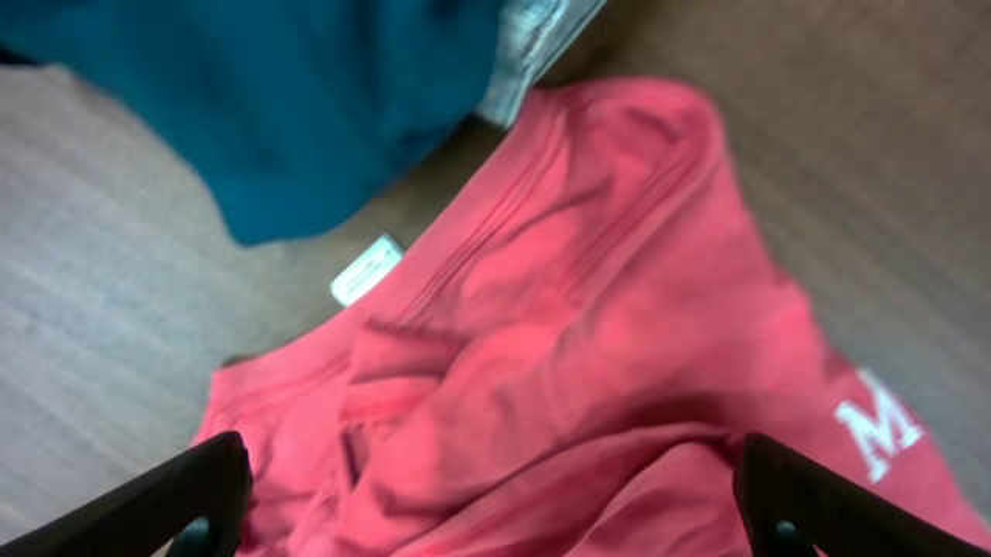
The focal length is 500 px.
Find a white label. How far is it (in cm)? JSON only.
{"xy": [377, 262], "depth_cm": 21.4}
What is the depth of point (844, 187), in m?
0.210
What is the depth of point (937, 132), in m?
0.205
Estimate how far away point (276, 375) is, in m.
0.223
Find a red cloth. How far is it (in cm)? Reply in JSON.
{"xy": [507, 415], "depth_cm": 21.5}
